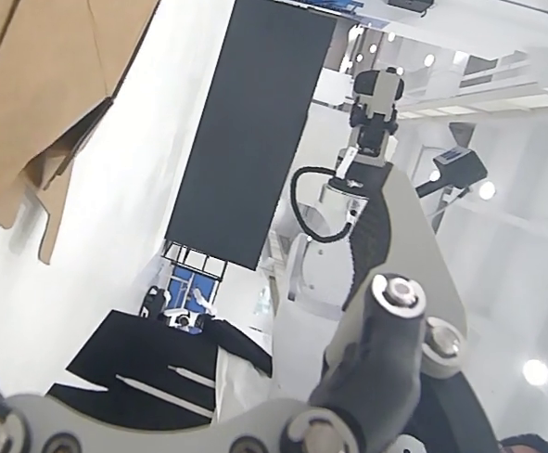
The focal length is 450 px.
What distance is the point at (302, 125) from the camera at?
49.2 in
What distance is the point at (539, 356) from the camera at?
262.7 in
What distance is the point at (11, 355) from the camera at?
8.8 in
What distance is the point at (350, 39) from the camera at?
292.1 in
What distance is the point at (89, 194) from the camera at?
10.6 in
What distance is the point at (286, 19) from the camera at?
46.7 in
